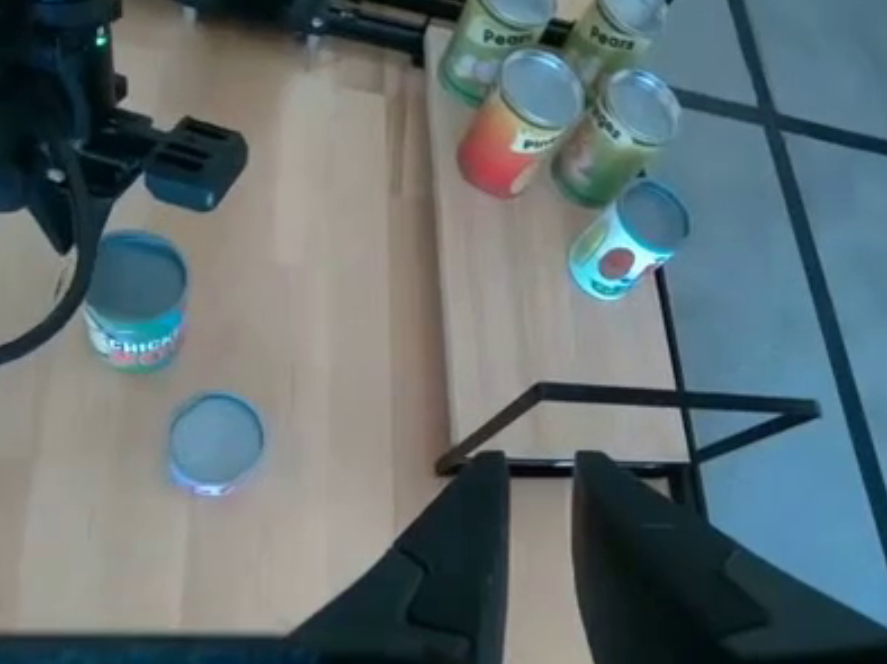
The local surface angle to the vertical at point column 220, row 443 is 88 deg.
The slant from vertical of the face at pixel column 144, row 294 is 88 deg.
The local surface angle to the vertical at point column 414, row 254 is 90 deg.
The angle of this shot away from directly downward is 31 deg.
